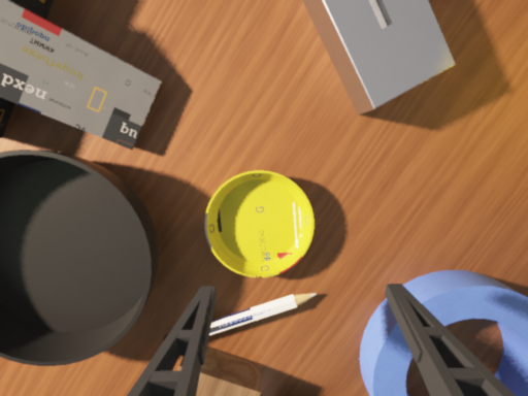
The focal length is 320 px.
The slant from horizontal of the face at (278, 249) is 1 deg.
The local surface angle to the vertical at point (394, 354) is 90 deg.
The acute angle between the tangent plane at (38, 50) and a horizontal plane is 24 deg.
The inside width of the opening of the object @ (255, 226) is 6 centimetres.
